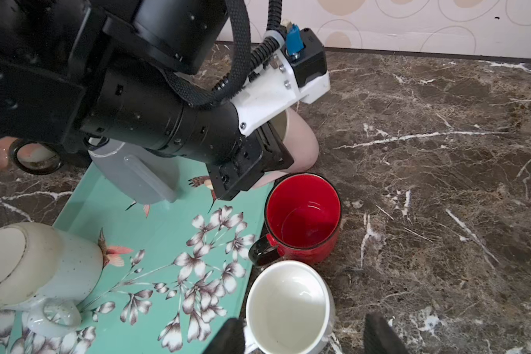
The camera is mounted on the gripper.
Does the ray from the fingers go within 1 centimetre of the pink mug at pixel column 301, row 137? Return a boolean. false
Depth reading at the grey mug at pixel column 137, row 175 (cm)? 34.4 centimetres
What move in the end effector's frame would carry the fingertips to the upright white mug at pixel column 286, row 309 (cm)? left 1.8 centimetres, then down 13.4 centimetres, then forward 11.5 centimetres
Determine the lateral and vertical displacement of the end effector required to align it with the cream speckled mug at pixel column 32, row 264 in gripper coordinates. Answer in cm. left 29.2 centimetres, then down 11.3 centimetres
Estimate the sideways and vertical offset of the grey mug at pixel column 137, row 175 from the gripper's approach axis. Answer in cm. left 22.0 centimetres, then down 6.0 centimetres
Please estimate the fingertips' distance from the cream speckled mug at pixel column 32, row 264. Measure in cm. 34.6 centimetres
